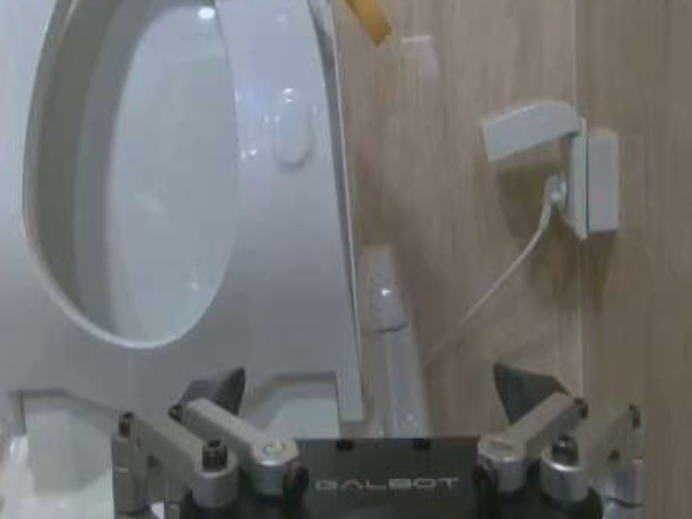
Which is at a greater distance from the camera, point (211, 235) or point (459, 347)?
point (459, 347)
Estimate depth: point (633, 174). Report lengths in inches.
22.7 in
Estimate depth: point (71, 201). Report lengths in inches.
19.8 in
